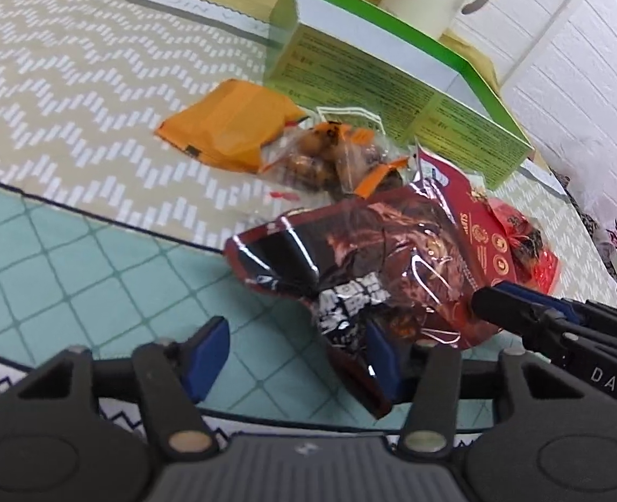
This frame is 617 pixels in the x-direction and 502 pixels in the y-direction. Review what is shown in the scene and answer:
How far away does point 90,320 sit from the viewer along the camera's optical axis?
0.152 meters

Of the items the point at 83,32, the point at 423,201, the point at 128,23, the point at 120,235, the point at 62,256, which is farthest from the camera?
the point at 128,23

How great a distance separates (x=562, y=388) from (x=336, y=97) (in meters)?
0.303

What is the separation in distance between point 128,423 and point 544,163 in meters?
0.752

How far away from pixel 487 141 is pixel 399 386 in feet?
1.116

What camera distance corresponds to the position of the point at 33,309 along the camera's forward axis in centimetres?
14.0

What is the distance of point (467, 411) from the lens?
216mm

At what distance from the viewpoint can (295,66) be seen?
301 mm

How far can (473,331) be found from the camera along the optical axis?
21.2 centimetres

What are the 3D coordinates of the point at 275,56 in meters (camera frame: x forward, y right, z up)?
(0.308, -0.028, 0.163)

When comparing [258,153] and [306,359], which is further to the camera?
[258,153]

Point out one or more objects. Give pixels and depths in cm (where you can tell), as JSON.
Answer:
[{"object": "clear nut packet", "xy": [324, 150]}, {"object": "dark brown meat snack packet", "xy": [367, 257], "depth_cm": 18.6}, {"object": "open green box", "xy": [394, 85], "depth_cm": 31.6}, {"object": "orange packet", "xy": [228, 123], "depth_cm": 23.9}]

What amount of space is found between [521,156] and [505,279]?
20.5 centimetres

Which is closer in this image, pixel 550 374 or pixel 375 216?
pixel 550 374

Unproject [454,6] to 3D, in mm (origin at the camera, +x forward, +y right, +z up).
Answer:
(599, 271, 445)

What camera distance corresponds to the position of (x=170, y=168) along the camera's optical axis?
0.733 ft

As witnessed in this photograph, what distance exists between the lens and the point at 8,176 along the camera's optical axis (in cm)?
16.5

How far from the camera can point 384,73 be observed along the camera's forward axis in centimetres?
30.6
